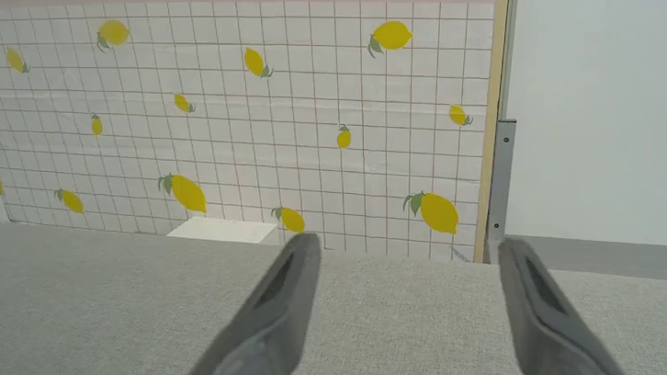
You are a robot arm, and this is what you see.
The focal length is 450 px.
### Of the spot at pixel <133, 312> and the spot at pixel <21, 176>, which is a longer way from the camera?
The spot at pixel <21, 176>.

### Answer this for the image: the spot at pixel <351, 59> closer to the camera than the spot at pixel <353, 296>? Answer yes or no.
No.

### Please determine whether the spot at pixel <112, 198> is closer to the camera than the spot at pixel <371, 232>. Answer yes or no.
No.

### What's the spatial distance between the spot at pixel <88, 214> and the spot at pixel <112, 198> (millimeters)?
101 mm.

### Say the depth of the spot at pixel <88, 214>. Measure in millimeters.
1250 mm.

### What is the distance between the spot at pixel <371, 232> and the spot at pixel <133, 312>, measured point to point (millimeters)?
673 mm.

